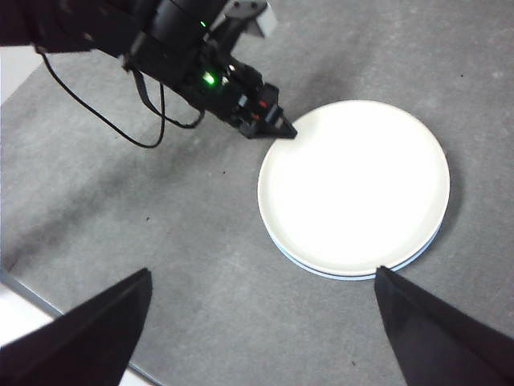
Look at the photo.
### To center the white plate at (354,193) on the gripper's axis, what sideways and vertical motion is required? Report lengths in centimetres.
10.7 to the right, 8.3 down

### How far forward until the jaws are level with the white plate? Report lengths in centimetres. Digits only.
29.1

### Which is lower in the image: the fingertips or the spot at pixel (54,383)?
the spot at pixel (54,383)

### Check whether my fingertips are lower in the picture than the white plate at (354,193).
yes

